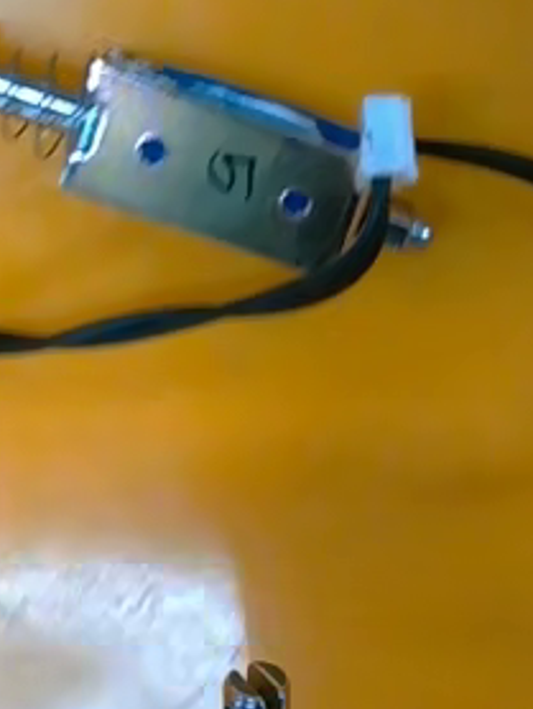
(1) From the camera, how far is the point at (212, 419)? Tell me briefly.
Solution: About 130 mm from the camera.
(2) Is the point at (322, 292) more than 48 mm from where the picture was taken?
Solution: yep
(3) Give an estimate of the distance between the point at (322, 292) and the point at (212, 419). Tell me briefly.
Solution: Estimated: 31 mm.
(4) Between the point at (31, 233) and the point at (202, 694), what's closest to the camera? Tell me briefly.
Solution: The point at (31, 233), I think.
(5) Distance from camera to the point at (77, 557) minus distance to the point at (164, 200): what is it? Tell me briefly.
Solution: Close to 36 mm.
(6) What's the camera's distance to the point at (189, 251)? Tell me briefly.
Solution: Approximately 120 mm.
(7) What is the true 3D distance from the point at (164, 200) to the point at (189, 251)? Tell me briefly.
Solution: Somewhere around 19 mm.
